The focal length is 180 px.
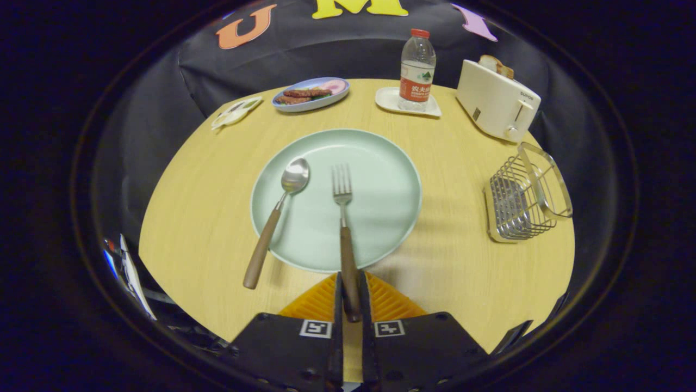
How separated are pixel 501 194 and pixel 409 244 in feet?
0.441

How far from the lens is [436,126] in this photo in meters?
0.276

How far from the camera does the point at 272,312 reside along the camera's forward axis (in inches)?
5.57

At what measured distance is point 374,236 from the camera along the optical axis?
17.9 centimetres

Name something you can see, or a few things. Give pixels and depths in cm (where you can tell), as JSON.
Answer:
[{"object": "wire holder", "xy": [525, 196]}, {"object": "plate", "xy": [380, 163], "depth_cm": 22.5}, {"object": "spoon", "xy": [274, 217], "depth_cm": 17.3}, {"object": "fork", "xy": [343, 217], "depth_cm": 18.7}]

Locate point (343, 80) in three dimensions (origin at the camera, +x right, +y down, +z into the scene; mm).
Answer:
(-25, -369, 366)

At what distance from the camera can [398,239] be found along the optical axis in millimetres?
162

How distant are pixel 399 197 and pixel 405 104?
236mm

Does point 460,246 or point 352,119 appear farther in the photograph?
point 352,119

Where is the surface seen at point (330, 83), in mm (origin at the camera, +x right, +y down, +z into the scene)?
(-65, -369, 380)

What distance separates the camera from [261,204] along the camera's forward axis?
20.1 centimetres

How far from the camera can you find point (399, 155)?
0.689 feet

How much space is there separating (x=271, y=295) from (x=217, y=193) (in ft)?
0.719

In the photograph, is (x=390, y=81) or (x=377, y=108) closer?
(x=377, y=108)

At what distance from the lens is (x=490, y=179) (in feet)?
0.592

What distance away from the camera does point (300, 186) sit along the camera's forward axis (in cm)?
21.6

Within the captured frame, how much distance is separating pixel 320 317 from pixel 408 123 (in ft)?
1.122

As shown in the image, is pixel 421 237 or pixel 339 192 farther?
pixel 339 192
